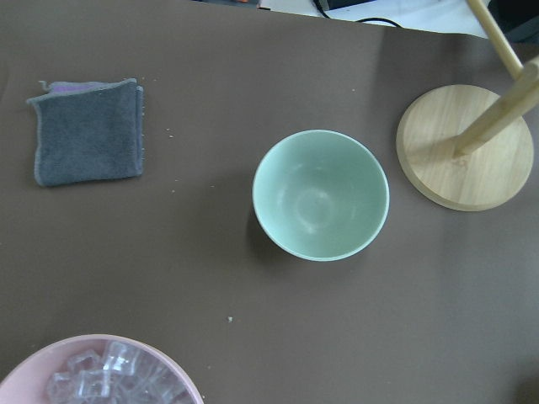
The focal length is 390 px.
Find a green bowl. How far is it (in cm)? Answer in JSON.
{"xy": [321, 189], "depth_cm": 43.4}
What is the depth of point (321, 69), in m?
0.481
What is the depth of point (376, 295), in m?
0.417
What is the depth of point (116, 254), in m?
0.439
